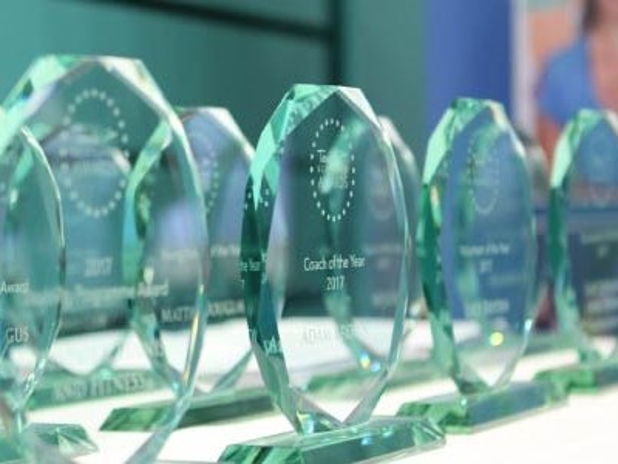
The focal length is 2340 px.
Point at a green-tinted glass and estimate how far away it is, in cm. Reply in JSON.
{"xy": [325, 249], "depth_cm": 112.5}
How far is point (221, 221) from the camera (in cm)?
132.2
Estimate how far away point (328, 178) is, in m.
1.124
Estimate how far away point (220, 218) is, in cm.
132.1
